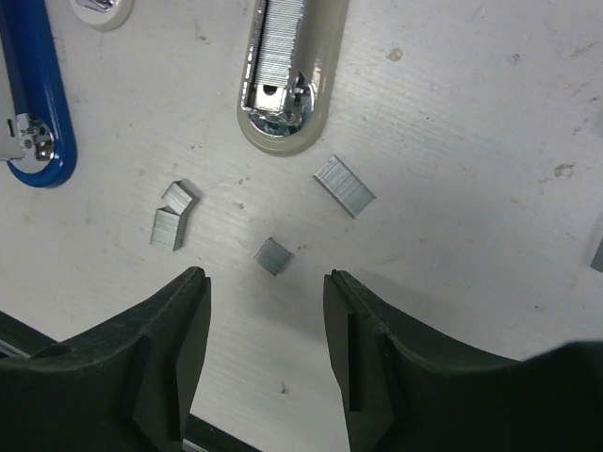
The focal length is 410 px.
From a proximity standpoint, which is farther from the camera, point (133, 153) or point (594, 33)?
point (133, 153)

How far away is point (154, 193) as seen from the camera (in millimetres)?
189

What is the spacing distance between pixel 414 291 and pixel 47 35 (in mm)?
204

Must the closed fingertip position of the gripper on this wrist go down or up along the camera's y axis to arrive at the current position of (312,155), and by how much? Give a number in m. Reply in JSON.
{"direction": "up", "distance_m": 0.048}

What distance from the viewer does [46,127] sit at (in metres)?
0.183

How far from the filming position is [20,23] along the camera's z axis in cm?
17.5

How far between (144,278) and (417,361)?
16.4cm

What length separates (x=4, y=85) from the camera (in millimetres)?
167

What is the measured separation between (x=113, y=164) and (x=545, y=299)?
198mm

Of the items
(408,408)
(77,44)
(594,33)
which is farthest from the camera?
(77,44)

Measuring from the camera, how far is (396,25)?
161mm

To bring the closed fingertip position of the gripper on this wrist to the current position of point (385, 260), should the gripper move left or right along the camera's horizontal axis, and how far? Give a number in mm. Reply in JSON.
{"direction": "right", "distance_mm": 49}

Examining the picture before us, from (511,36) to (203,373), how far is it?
0.198 metres

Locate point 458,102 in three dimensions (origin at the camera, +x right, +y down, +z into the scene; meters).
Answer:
(0.061, -0.048, 0.163)

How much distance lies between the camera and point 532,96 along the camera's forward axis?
158 mm

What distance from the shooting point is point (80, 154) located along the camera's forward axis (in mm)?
192

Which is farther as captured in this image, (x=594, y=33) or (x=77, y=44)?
(x=77, y=44)

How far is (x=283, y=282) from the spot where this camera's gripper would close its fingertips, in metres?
0.039

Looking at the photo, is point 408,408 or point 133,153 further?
point 133,153

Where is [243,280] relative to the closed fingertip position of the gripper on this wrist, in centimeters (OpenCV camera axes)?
(-1.4, 0.7, 4.1)

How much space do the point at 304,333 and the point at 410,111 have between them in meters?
0.107

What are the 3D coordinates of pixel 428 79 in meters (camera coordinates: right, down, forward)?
(0.049, -0.057, 0.163)

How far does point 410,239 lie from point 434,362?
11.2cm

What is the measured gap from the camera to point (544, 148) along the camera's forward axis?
0.161 meters

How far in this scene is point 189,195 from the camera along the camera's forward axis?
181 mm

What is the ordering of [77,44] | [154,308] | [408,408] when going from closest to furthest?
[408,408] → [154,308] → [77,44]

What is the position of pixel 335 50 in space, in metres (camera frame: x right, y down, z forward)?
(0.014, -0.071, 0.166)
